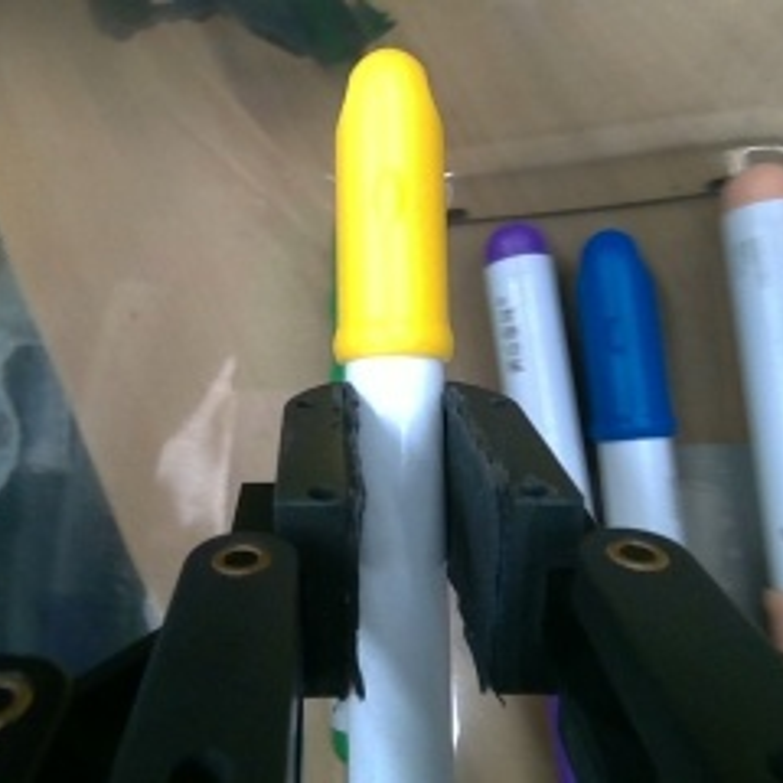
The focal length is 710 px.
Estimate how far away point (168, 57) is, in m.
0.220
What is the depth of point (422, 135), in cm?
11.1
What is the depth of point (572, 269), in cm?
17.6
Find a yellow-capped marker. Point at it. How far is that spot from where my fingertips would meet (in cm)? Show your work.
Where the fingertips would meet: pixel (391, 433), depth ≈ 11.2 cm
Yellow-capped marker: pixel (393, 210), depth ≈ 10.5 cm
Forward = object depth - fingertip depth = 10.5 - 11.2 = -0.7 cm
Right of the fingertips ≈ 0.0 cm
Down from the fingertips ≈ -3.3 cm
Total distance = √(forward² + right² + down²) = √((-0.7)² + 0.0² + (-3.3)²) = 3.4 cm
